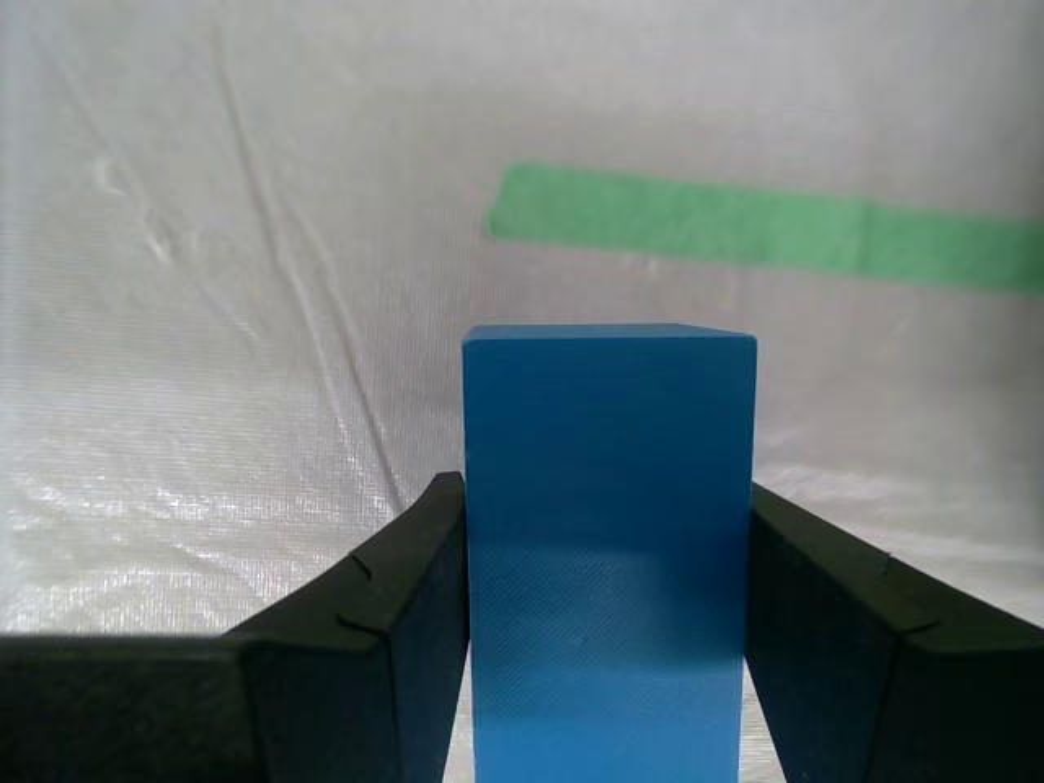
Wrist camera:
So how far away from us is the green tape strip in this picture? 15.3 cm
